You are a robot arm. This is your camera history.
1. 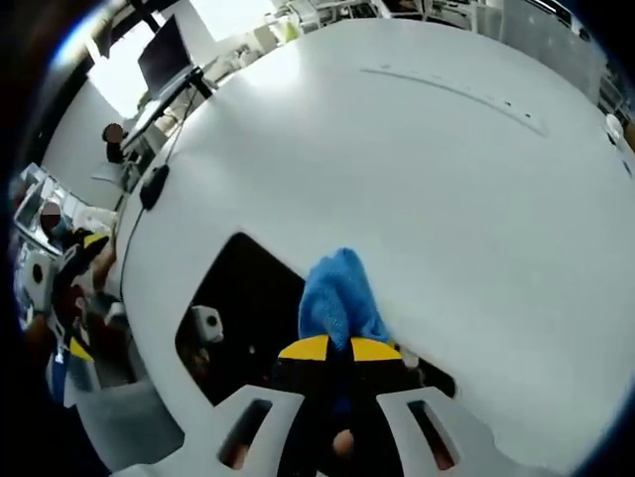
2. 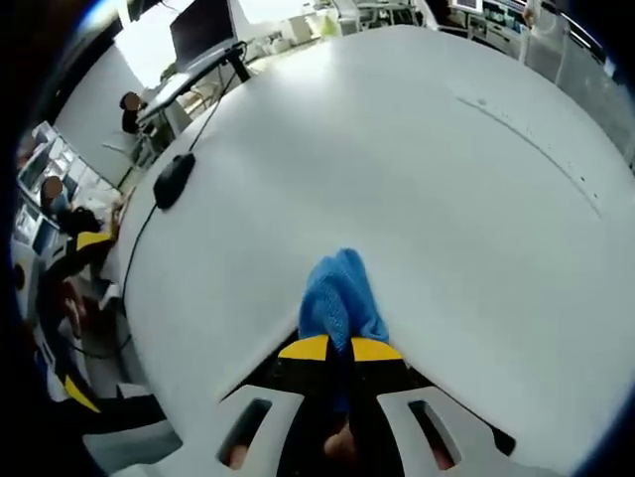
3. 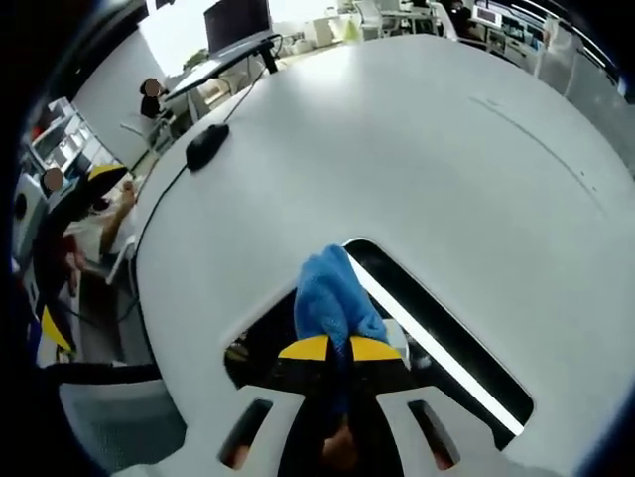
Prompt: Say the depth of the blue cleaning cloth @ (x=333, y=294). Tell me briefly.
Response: Estimated at 12.0 cm.

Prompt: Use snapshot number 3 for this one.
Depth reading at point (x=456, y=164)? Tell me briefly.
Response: Somewhere near 17.2 cm.

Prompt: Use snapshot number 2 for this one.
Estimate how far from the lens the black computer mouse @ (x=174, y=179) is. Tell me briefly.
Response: 23.7 cm or so.

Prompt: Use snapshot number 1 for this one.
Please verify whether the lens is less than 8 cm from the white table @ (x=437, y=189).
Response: no

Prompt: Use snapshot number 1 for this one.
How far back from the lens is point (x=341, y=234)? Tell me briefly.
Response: 16.3 cm from the camera.

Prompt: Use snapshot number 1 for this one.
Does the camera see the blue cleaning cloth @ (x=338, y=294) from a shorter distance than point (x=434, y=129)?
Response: yes

